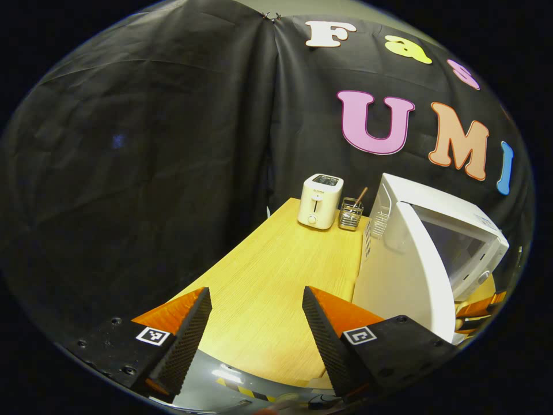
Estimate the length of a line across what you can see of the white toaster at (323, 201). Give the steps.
Actual size ≈ 12.6 cm
Edges: (300, 196), (337, 205)
Size in the image = sqrt((337 - 300)^2 + (205 - 196)^2) = 38 px
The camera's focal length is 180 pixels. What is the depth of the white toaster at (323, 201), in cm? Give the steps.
Depth = focal length * actual size / size in the image = 180 * 12.6 / 38 = 59.7 cm
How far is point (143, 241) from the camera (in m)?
0.39
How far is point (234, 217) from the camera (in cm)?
73.6
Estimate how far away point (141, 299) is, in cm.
38.8
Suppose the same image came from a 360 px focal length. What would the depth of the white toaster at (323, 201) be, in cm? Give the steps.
Depth = focal length * actual size / size in the image = 360 * 12.6 / 38 = 119.4 cm
